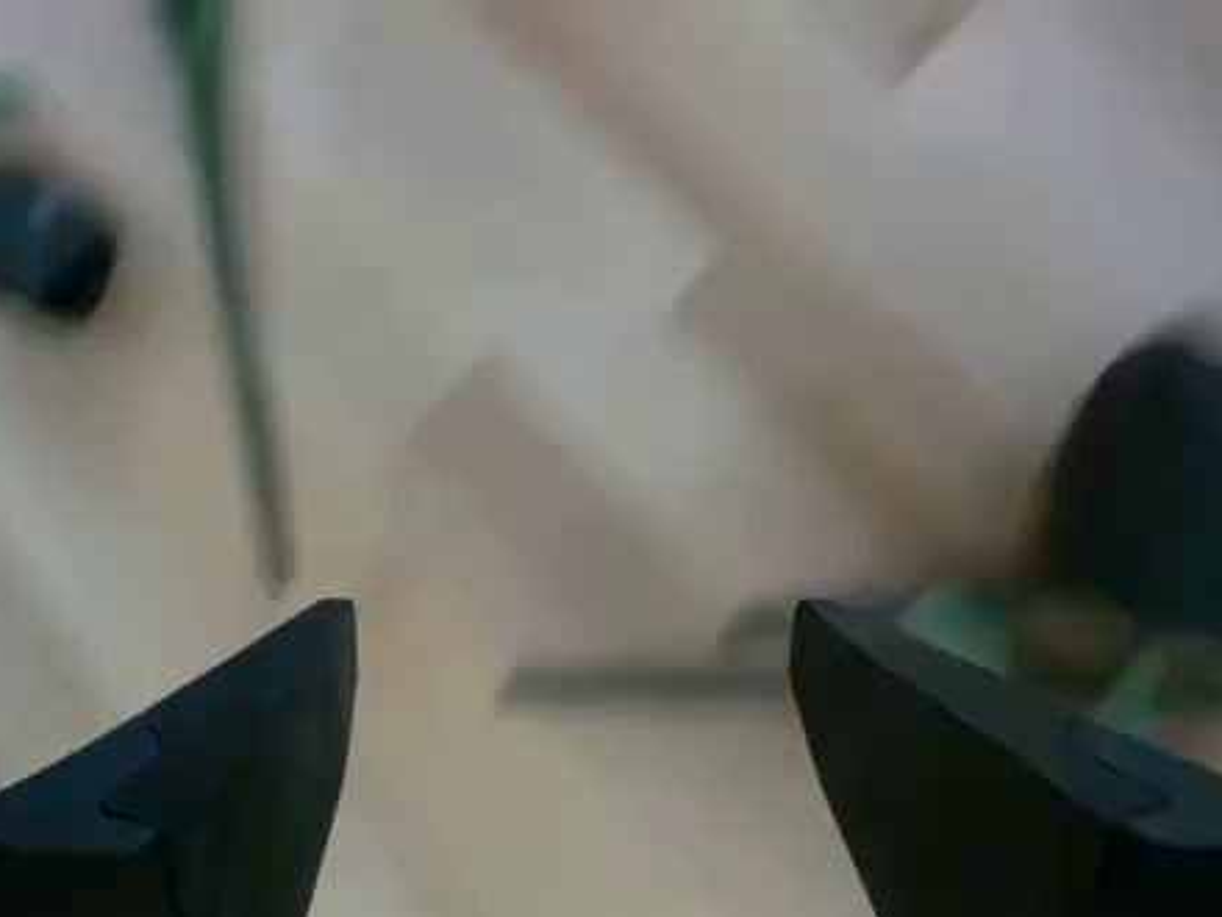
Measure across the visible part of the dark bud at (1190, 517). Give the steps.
Real span ≈ 3.8 cm
Edge pixels: (1184, 632), (1201, 349)
Apparent span = √((1201 - 1184)² + (632 - 349)²) = 284 px
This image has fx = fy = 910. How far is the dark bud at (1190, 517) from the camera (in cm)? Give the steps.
Distance from the camera = focal length × real span / apparent span = 910 × 3.8 / 284 = 12.2 cm
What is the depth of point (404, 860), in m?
0.202
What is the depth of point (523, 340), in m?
0.184
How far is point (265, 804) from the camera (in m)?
0.074
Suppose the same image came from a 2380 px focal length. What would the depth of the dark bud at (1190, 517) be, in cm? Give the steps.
Distance from the camera = focal length × real span / apparent span = 2380 × 3.8 / 284 = 31.8 cm
